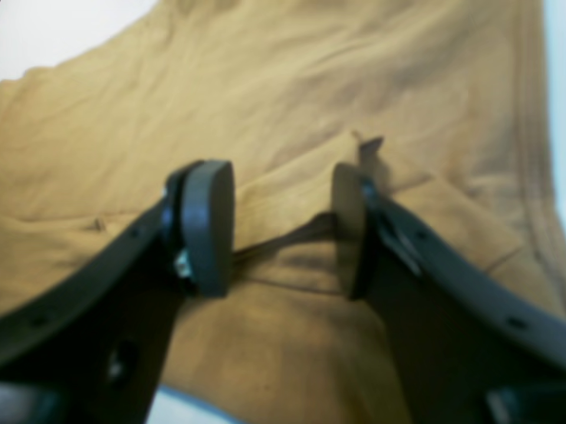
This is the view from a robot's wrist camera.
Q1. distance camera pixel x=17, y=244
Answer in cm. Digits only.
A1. 29.3

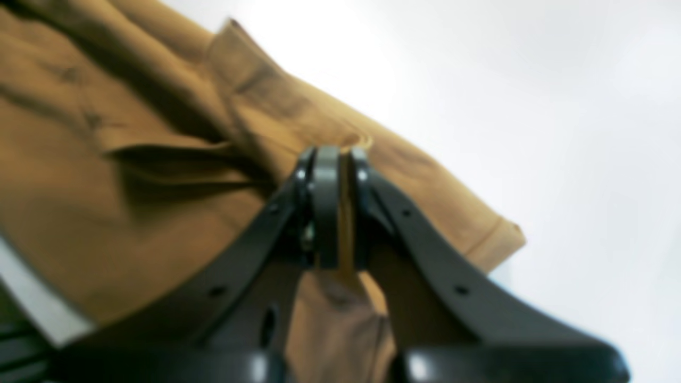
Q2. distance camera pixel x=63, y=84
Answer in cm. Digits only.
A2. 15.9

